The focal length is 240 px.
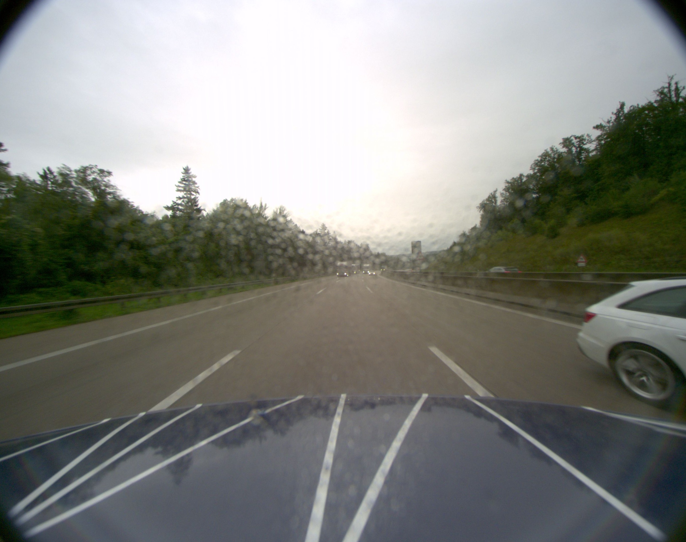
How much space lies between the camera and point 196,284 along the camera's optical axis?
20683mm

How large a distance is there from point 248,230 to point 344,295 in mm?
29853

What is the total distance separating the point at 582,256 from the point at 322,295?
3229cm

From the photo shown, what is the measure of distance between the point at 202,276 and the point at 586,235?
2160 inches

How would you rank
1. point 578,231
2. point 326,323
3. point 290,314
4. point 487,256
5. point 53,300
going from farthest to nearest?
point 487,256
point 578,231
point 53,300
point 290,314
point 326,323

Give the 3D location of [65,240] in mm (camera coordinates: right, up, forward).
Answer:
(-16072, 1889, 13878)

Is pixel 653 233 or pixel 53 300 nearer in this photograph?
pixel 53 300

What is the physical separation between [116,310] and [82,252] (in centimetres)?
627

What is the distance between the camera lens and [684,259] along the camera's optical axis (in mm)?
21844

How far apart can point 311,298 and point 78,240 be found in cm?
1426

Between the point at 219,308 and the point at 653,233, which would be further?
the point at 653,233

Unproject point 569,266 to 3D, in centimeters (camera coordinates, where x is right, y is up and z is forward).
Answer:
(3043, 100, 3256)

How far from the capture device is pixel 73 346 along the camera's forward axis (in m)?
5.97

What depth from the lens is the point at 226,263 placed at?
28.6m

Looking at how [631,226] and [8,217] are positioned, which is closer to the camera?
[8,217]

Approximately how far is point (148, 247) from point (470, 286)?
23731 millimetres

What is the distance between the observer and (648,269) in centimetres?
2401

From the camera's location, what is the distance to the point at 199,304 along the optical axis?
13.4 m

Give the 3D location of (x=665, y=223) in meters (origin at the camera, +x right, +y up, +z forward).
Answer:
(37.09, 5.76, 27.85)

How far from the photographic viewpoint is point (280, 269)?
1925 inches

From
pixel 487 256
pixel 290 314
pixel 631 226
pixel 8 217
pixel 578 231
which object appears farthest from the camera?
pixel 487 256

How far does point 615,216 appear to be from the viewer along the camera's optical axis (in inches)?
1471

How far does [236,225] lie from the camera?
38463mm
